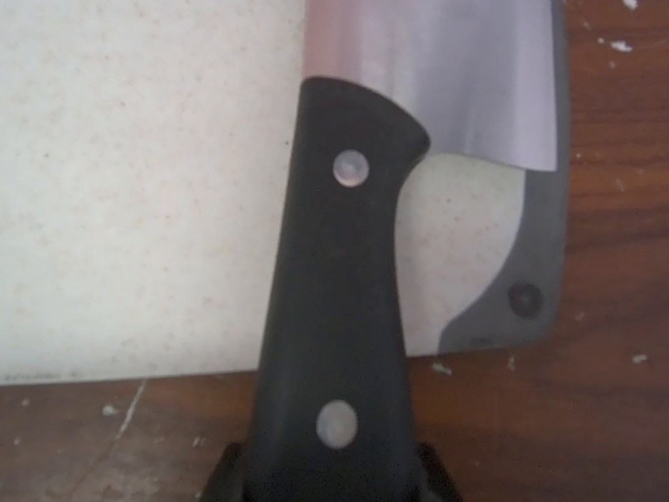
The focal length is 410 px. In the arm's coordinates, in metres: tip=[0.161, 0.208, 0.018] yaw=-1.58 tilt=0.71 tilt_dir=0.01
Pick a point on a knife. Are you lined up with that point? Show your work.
Knife: at (427, 15)
Where the gripper would land if lowered straight down: (316, 454)
Error right in the image: about 0.030 m
Error up in the image: about 0.102 m
Image right, in the arm's axes = (cos(yaw), sin(yaw)) = (cos(-1.58), sin(-1.58)) = (-0.009, -1.000)
Image up, in the arm's axes = (-sin(yaw), cos(yaw)) = (1.000, -0.009)
Move = error right * image right + error up * image up = 0.030 * (-0.009, -1.000) + 0.102 * (1.000, -0.009) = (0.102, -0.031) m
Goal = tip + move = (0.161, 0.208) + (0.102, -0.031) = (0.263, 0.177) m
Distance to move = sqrt(0.102^2 + (-0.031)^2) = 0.107 m
Lined up (within 0.02 m)? 0.107 >= 0.02, so no
